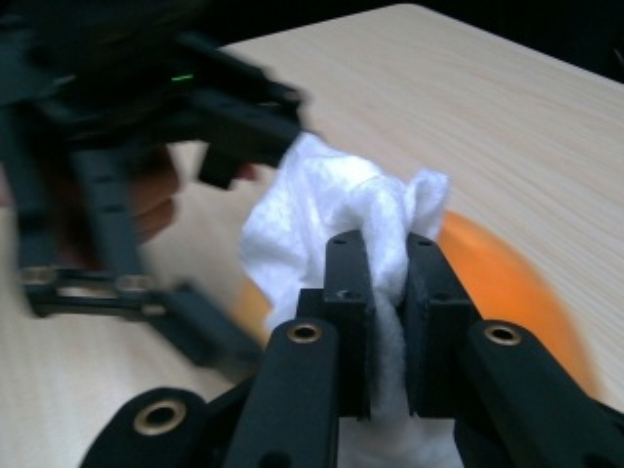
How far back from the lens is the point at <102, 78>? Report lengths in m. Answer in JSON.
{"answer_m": 0.140}
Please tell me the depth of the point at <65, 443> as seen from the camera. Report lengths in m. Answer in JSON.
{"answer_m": 0.200}
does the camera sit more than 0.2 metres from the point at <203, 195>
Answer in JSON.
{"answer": true}
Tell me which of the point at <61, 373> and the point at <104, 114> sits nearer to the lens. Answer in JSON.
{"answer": "point at <104, 114>"}
